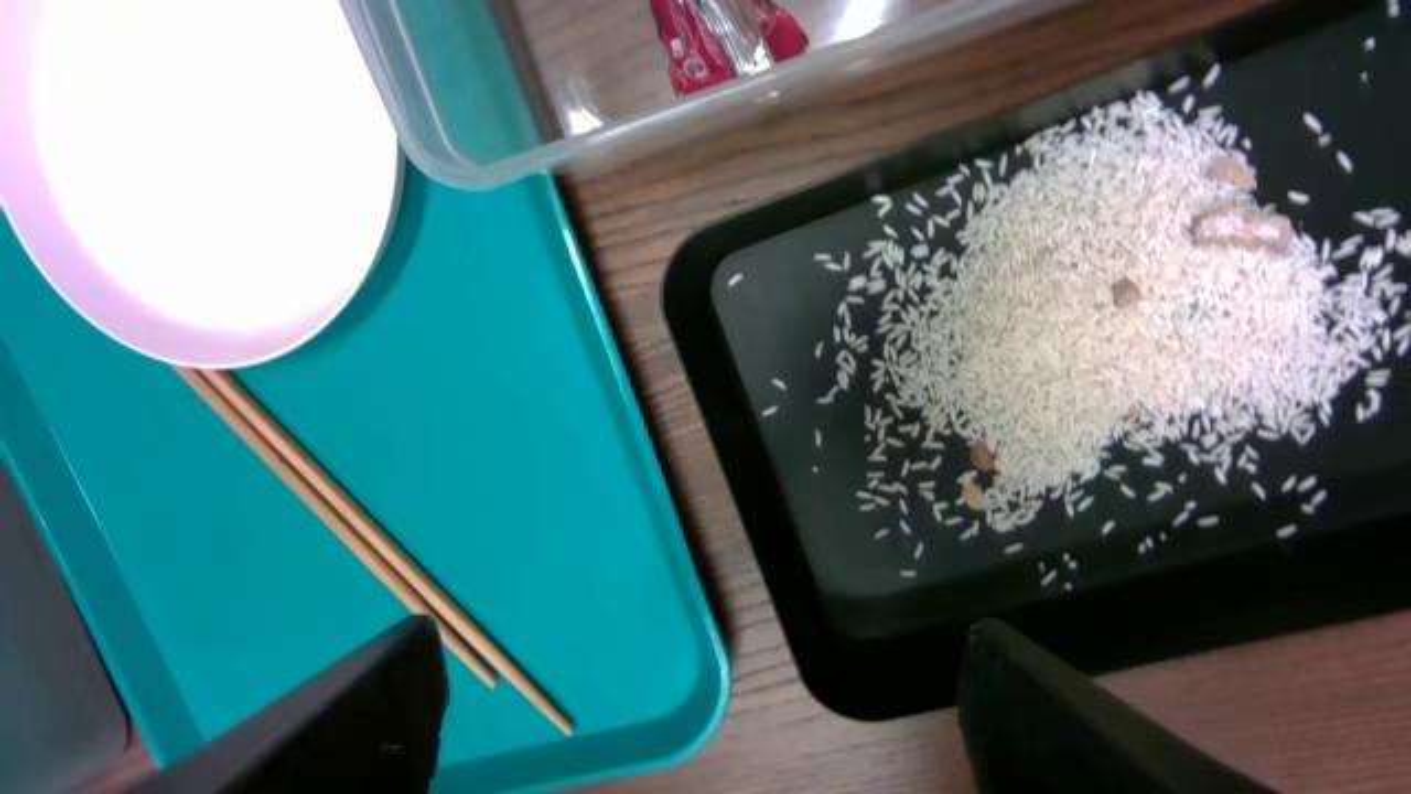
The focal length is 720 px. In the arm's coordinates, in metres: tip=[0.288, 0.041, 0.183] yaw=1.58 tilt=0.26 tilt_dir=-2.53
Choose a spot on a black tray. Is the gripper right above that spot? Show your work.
Black tray: pixel (1231, 585)
Going straight down, the gripper lands at: (775, 381)
Offset right in the picture ≈ 0.169 m
Offset up in the picture ≈ -0.068 m
Picture right, in the arm's axes = (cos(yaw), sin(yaw)) = (cos(1.58), sin(1.58)) = (-0.009, 1.000)
Picture up, in the arm's axes = (-sin(yaw), cos(yaw)) = (-1.000, -0.009)
Move = offset right · picture right + offset up · picture up = 0.169 · (-0.009, 1.000) + (-0.068) · (-1.000, -0.009) = (0.066, 0.170) m
Goal = tip + move = (0.288, 0.041) + (0.066, 0.170) = (0.354, 0.211) m
Distance to move = √(0.066² + 0.170²) = 0.182 m
Lined up (within 0.02 m)? 0.182 ≥ 0.02, so no
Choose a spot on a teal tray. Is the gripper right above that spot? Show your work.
Teal tray: pixel (453, 398)
Going straight down, the gripper lands at: (775, 381)
Offset right in the picture ≈ -0.135 m
Offset up in the picture ≈ -0.012 m
Picture right, in the arm's axes = (cos(yaw), sin(yaw)) = (cos(1.58), sin(1.58)) = (-0.009, 1.000)
Picture up, in the arm's axes = (-sin(yaw), cos(yaw)) = (-1.000, -0.009)
Move = offset right · picture right + offset up · picture up = -0.135 · (-0.009, 1.000) + (-0.012) · (-1.000, -0.009) = (0.013, -0.135) m
Goal = tip + move = (0.288, 0.041) + (0.013, -0.135) = (0.301, -0.094) m
Distance to move = √(0.013² + (-0.135)²) = 0.136 m
Lined up (within 0.02 m)? 0.136 ≥ 0.02, so no
